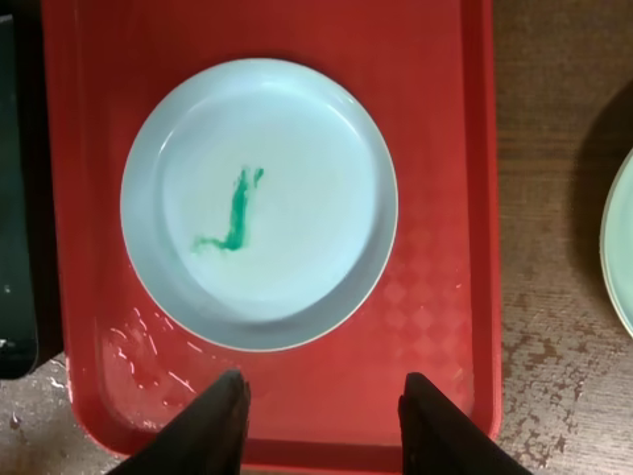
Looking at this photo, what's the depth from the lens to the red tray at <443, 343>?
The camera sees the red tray at <443, 343> at a depth of 27.3 centimeters.
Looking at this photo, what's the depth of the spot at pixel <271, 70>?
The camera sees the spot at pixel <271, 70> at a depth of 27.9 centimeters.
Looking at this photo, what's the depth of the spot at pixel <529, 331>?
The camera sees the spot at pixel <529, 331> at a depth of 26.4 centimeters.
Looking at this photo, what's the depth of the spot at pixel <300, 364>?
The camera sees the spot at pixel <300, 364> at a depth of 29.2 centimeters.
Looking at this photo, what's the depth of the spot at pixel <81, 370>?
The camera sees the spot at pixel <81, 370> at a depth of 31.5 centimeters.
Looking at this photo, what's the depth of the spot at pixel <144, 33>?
The camera sees the spot at pixel <144, 33> at a depth of 30.6 centimeters.
